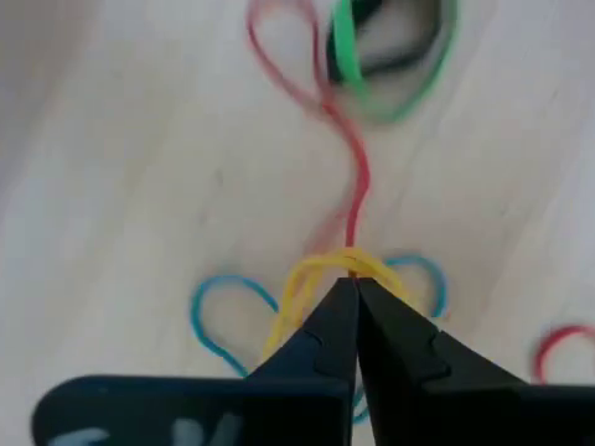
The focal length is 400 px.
Depth check: is the spot at (388, 188) in front of the spot at (351, 302) from the camera's point of view? -> No
In this photo, does the spot at (536, 309) lie less than 8cm from the point the shot was taken from? -> No
Estimate the real-world distance between the spot at (388, 188) and the spot at (81, 357). In cm, please. -> 13.7cm
depth from camera for the spot at (501, 97)
In cm, please. -> 14.9cm
